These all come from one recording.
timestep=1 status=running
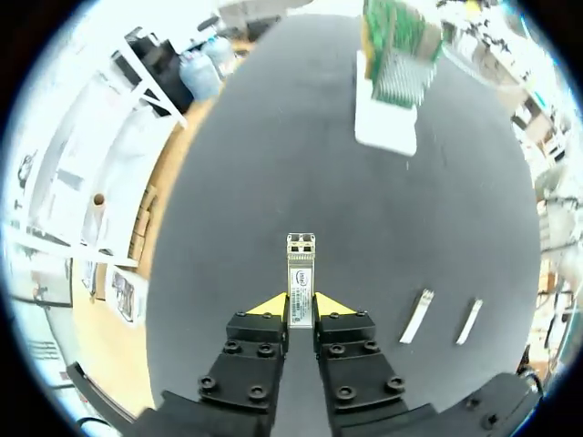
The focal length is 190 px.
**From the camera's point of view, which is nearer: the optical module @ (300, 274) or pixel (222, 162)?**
The optical module @ (300, 274).

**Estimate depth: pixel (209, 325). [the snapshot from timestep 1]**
6.6 inches.

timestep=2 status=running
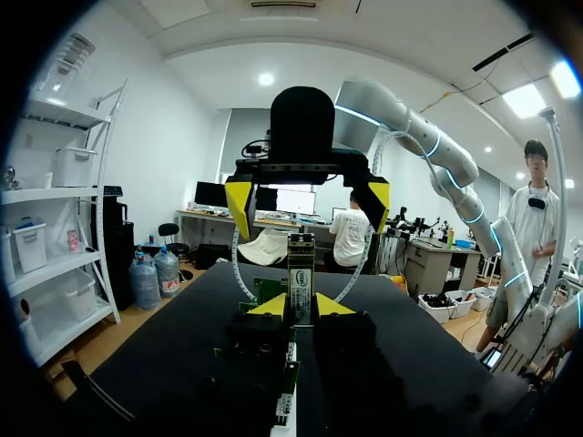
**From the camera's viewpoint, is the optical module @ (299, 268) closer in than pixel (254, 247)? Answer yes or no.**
Yes.

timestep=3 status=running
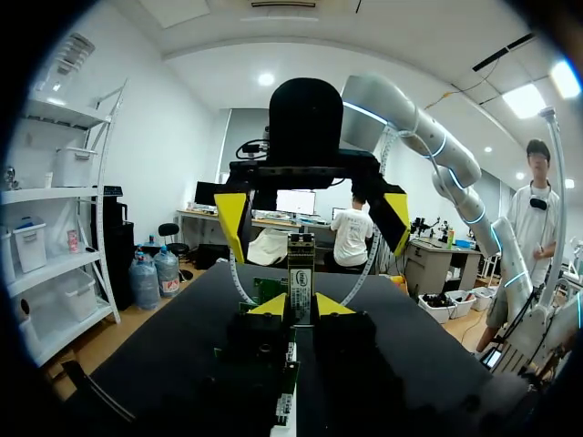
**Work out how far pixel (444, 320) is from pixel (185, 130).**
155.9 inches.

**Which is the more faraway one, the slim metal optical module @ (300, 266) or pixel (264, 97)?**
Pixel (264, 97).

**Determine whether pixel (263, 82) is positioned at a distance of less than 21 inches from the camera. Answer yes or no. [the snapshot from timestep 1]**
Yes.

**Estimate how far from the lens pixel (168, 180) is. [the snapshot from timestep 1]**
43.2 inches.

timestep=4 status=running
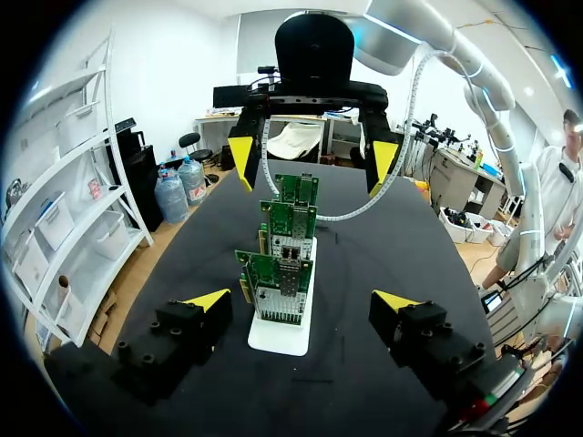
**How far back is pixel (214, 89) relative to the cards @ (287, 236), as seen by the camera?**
73.6 inches.

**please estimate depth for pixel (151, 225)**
52.7 inches.

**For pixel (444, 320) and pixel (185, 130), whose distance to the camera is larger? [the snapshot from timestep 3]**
Pixel (185, 130).

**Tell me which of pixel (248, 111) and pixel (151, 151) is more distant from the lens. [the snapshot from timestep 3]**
Pixel (248, 111).

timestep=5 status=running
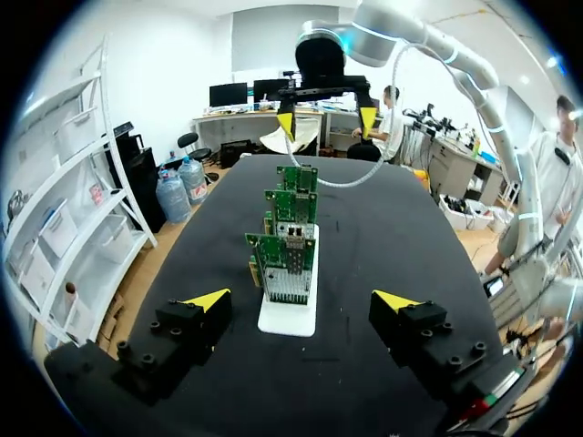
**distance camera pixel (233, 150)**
93.0 inches.

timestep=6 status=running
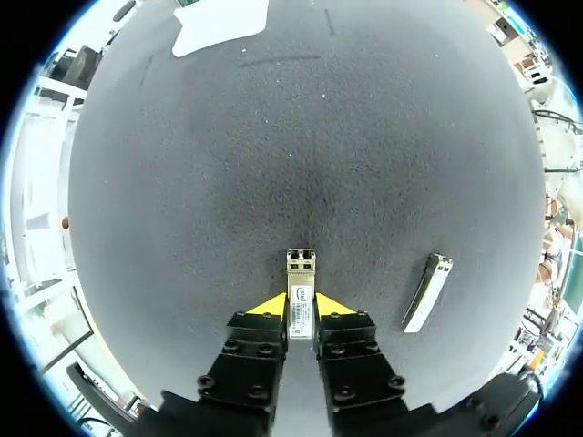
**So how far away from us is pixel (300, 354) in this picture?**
4.3 inches.

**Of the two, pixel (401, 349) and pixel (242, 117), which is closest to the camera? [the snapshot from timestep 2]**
Pixel (401, 349).

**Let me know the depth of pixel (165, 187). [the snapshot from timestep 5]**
51.0 inches.

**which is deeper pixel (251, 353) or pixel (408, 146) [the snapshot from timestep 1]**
Pixel (408, 146).

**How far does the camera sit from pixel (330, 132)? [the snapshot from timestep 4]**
89.0 inches.

